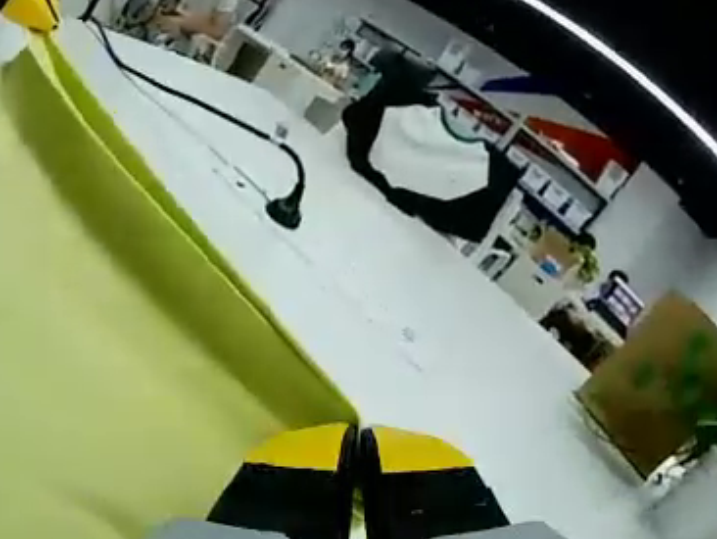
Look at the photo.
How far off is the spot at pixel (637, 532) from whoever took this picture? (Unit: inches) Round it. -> 13
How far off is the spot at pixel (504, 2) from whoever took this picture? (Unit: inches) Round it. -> 157
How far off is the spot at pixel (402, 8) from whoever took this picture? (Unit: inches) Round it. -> 190
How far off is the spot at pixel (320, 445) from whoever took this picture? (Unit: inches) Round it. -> 4
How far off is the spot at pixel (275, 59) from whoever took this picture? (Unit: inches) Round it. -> 123
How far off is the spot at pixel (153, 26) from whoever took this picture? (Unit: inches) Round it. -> 65
